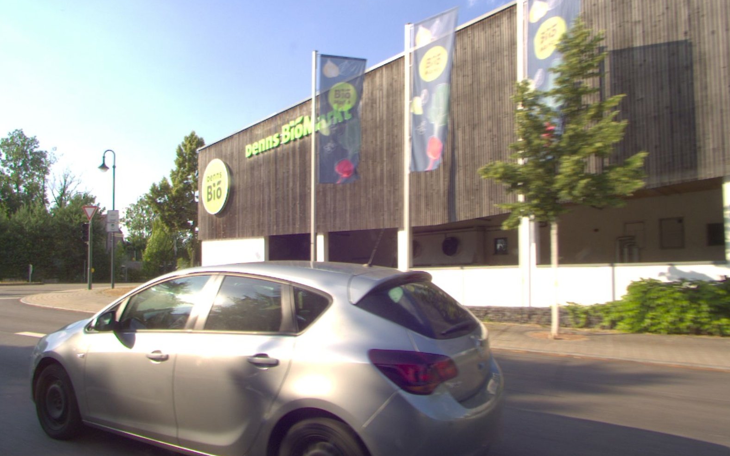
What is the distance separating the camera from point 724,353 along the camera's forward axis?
7602 mm

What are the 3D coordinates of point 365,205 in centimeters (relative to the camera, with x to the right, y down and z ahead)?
(-3, -84, 1772)

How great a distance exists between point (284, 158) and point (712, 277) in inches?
652

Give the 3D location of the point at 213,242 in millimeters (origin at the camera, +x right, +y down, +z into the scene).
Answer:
(-9076, 801, 26558)

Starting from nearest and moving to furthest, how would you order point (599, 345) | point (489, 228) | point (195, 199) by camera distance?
point (599, 345) < point (489, 228) < point (195, 199)

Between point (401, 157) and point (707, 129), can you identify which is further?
point (401, 157)

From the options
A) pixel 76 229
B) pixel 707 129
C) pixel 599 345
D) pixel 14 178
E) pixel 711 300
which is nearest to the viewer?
pixel 599 345

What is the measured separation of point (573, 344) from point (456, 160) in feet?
25.8

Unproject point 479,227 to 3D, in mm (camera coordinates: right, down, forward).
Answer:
(5190, -21, 21268)

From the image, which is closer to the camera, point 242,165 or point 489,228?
point 489,228

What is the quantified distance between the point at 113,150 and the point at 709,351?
79.7 feet

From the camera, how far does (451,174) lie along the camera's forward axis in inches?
593

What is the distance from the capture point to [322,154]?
1456cm

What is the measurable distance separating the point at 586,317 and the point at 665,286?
154 cm

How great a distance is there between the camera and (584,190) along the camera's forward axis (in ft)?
26.4

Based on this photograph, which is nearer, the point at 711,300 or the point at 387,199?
the point at 711,300

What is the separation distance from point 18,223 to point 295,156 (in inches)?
1241

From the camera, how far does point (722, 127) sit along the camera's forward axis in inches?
412

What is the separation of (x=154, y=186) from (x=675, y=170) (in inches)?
1045

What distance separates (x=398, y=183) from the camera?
16643mm

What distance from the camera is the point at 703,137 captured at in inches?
422

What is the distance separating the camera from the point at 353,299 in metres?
2.60

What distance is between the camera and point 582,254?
18296mm
